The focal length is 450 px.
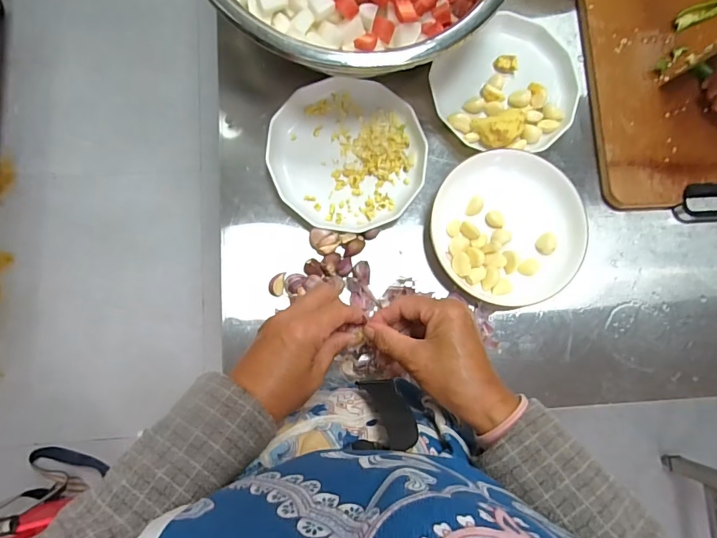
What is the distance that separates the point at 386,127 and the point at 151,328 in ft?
3.567

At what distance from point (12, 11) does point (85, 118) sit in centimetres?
34.9

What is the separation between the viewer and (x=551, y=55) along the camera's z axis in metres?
0.624

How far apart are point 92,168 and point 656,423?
1.883 meters

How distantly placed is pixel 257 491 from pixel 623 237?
58.3cm

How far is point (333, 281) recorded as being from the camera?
0.553 metres

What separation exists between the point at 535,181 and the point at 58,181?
133.3 cm

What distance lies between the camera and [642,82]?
61.7cm

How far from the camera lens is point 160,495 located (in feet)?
0.964

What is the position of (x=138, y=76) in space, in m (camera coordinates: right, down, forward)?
(-0.653, -0.572, 1.354)

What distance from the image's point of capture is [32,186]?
4.275ft

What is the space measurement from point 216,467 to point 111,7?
4.885 feet

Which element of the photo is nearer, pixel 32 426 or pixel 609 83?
pixel 609 83

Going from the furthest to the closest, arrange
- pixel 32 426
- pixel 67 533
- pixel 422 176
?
pixel 32 426 > pixel 422 176 > pixel 67 533

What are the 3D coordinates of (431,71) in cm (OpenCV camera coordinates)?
(9.7, -26.1, 59.7)

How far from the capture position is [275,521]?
198 mm

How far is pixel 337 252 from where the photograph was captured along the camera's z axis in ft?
1.877

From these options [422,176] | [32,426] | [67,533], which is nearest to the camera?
[67,533]

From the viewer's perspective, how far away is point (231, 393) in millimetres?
339

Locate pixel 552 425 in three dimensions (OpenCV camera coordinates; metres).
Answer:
(0.147, 0.119, 0.331)

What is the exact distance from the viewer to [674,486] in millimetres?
1296

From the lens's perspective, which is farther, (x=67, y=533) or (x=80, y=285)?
(x=80, y=285)

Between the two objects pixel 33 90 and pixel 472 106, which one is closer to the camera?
pixel 472 106
